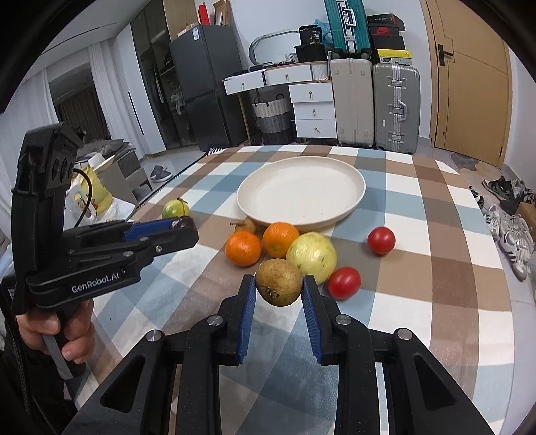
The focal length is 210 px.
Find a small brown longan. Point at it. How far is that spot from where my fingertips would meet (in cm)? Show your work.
Where the fingertips would meet: pixel (279, 288), depth ≈ 12.9 cm
Small brown longan: pixel (279, 283), depth ≈ 11.9 cm
Ahead = object depth - fingertip depth = 11.9 - 12.9 = -1.0 cm
Right of the fingertips ≈ 0.0 cm
Down from the fingertips ≈ -0.6 cm
Total distance = sqrt(ahead^2 + right^2 + down^2) = sqrt((-1.0)^2 + 0.0^2 + (-0.6)^2) = 1.2 cm
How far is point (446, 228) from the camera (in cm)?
25.2
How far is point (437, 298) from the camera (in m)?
0.182
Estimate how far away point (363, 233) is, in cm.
28.2
